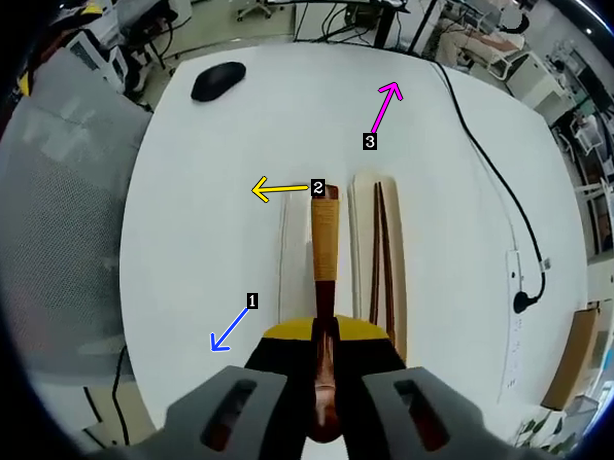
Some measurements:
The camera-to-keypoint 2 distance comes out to 251 mm.
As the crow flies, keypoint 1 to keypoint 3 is 498 mm.
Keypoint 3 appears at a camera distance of 310 mm.
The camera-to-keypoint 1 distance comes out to 206 mm.
